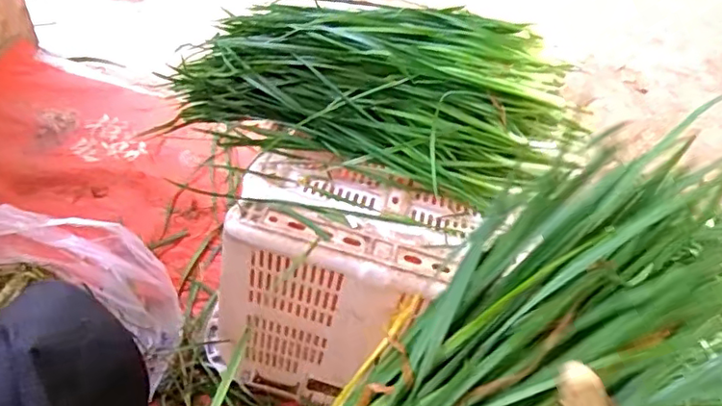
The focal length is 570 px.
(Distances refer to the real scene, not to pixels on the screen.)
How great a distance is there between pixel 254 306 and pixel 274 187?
6.71 inches

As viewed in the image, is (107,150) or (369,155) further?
(107,150)

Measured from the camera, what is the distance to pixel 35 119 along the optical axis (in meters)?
1.046

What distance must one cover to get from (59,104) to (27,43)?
0.150m

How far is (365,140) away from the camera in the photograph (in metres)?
0.738

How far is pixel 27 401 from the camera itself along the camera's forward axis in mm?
459

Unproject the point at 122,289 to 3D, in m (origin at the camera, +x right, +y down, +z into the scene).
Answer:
(-0.373, 0.135, 0.886)

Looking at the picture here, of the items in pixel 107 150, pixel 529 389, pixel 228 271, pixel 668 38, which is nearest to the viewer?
pixel 529 389

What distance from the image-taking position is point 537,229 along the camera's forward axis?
0.393m

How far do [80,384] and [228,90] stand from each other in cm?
41.7

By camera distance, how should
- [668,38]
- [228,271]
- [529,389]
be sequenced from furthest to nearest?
[668,38]
[228,271]
[529,389]

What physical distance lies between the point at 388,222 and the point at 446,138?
0.435ft

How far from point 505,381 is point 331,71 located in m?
0.494

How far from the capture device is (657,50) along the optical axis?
5.192 ft

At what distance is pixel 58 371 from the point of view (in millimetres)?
476

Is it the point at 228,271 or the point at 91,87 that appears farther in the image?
the point at 91,87

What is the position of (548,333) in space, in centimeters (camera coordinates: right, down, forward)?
(11.9, 8.3, 37.1)

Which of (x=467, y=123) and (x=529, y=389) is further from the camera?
(x=467, y=123)

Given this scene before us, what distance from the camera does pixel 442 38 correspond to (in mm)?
771

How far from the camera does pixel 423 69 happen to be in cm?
72.6

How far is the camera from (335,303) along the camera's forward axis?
0.719 meters

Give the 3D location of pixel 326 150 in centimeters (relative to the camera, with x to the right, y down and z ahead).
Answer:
(-4.4, -6.8, 73.7)

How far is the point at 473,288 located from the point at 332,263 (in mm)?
291
